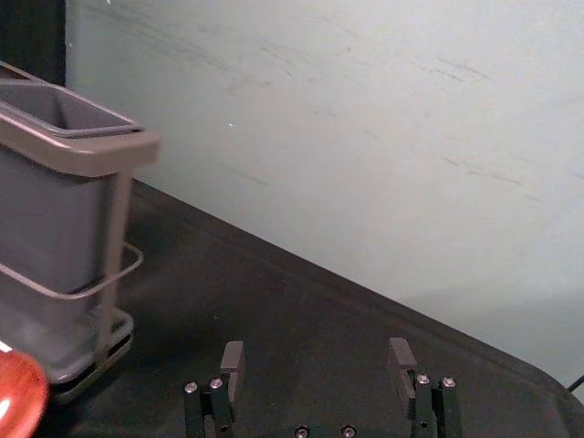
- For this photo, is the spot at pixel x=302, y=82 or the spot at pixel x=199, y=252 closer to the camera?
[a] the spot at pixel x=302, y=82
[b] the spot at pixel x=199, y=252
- [b]
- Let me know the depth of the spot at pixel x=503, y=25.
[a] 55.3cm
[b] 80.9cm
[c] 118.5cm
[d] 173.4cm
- [a]
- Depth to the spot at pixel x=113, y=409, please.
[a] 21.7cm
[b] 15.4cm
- [a]
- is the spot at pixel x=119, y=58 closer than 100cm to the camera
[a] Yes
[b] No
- [a]
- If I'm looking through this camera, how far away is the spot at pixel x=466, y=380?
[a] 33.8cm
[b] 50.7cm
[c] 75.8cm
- [a]
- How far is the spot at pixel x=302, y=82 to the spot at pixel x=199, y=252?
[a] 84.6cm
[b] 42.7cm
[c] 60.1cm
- [b]
